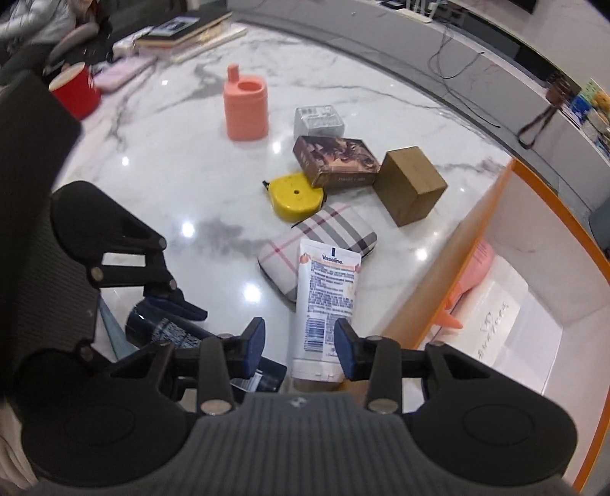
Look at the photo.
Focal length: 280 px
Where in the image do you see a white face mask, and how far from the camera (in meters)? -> I don't see the white face mask anywhere in the frame.
Give a pixel on the patterned brown box, and its distance along the optical axis in meters. -> (336,160), 0.280m
